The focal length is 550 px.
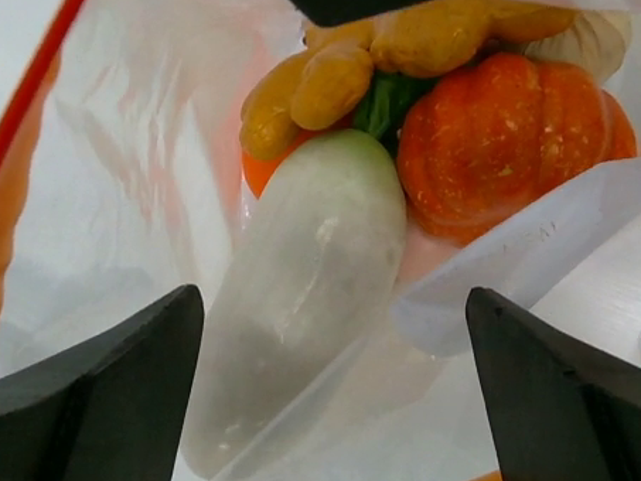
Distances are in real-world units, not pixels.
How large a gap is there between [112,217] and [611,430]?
350 millimetres

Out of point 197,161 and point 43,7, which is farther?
point 43,7

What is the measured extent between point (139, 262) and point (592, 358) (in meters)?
0.311

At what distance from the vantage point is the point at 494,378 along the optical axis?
127 millimetres

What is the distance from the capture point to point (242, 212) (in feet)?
1.072

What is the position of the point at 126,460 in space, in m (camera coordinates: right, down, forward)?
(-0.034, 0.039, 0.099)

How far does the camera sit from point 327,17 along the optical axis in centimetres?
6.4

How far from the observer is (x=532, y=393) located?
10.1cm

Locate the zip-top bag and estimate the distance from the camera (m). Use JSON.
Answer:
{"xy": [132, 126], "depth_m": 0.373}

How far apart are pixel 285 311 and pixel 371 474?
0.154 meters

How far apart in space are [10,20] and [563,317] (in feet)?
1.480

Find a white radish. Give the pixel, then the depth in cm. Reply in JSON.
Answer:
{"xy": [316, 253], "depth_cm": 17.1}

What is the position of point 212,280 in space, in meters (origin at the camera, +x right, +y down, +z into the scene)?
(-0.064, 0.024, 0.333)

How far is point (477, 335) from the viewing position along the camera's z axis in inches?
5.58

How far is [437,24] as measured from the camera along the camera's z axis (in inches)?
7.01

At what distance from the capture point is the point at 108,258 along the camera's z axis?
369 mm

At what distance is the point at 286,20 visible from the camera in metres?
0.330

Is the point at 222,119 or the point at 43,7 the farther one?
the point at 43,7

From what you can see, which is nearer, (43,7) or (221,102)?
(221,102)
